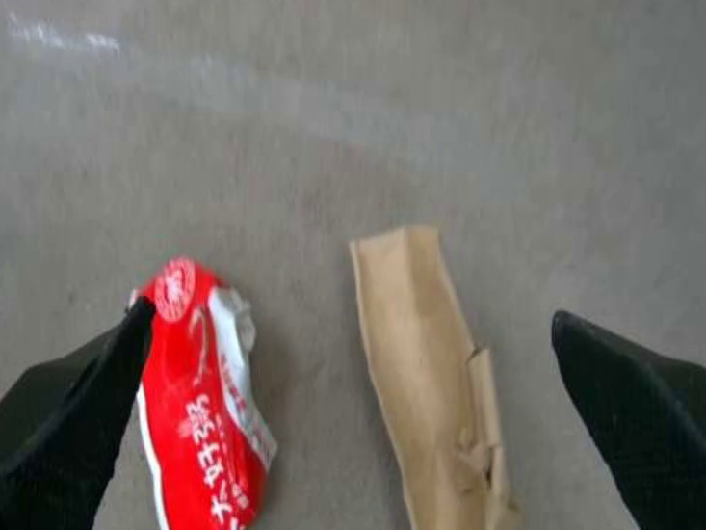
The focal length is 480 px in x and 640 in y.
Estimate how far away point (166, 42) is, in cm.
46.4
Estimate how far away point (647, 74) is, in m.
0.447
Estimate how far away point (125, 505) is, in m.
0.329
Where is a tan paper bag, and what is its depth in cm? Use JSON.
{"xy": [434, 410], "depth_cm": 30.8}
